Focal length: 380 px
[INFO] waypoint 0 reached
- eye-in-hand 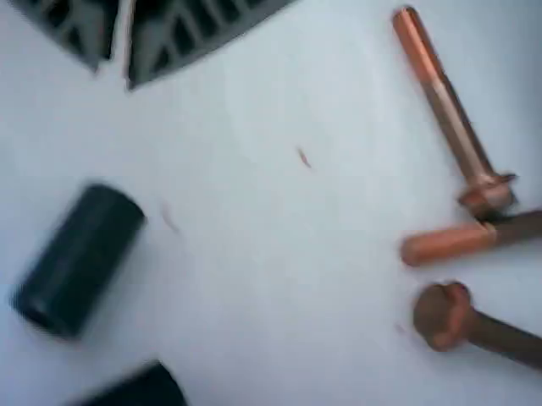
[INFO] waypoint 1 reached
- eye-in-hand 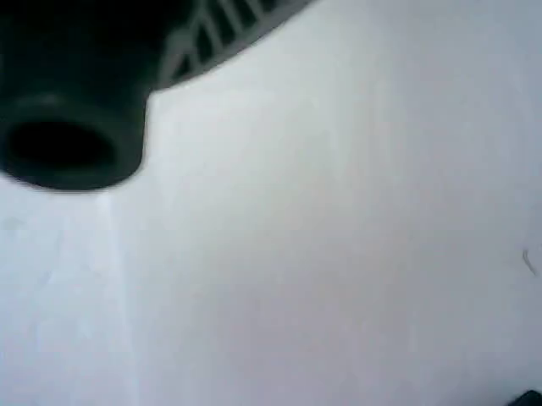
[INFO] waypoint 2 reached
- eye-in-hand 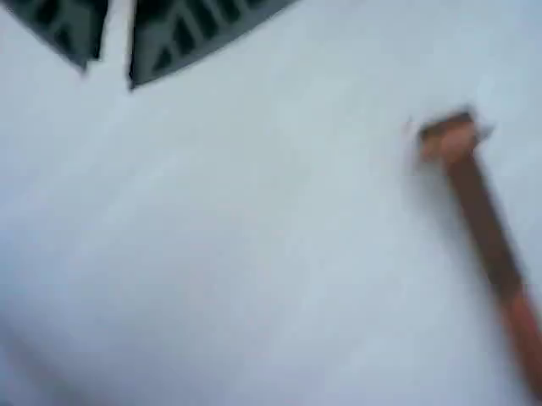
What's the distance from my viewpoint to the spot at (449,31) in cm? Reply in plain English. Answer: Maybe 23.6 cm.
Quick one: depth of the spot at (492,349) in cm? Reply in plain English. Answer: Looks like 25.7 cm.
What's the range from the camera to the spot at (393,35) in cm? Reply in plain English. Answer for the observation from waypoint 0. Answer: The depth is 20.0 cm.
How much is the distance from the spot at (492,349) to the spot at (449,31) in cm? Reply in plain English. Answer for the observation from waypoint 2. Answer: Close to 20.9 cm.
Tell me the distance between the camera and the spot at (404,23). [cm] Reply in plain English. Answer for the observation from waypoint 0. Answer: I'd estimate 19.6 cm.
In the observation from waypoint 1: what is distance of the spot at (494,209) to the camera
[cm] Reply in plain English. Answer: It's about 23.9 cm away.
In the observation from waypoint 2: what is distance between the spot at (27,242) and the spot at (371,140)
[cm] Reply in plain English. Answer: 21.9 cm or so.
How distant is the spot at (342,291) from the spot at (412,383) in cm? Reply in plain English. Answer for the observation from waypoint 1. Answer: My estimate is 7.3 cm.
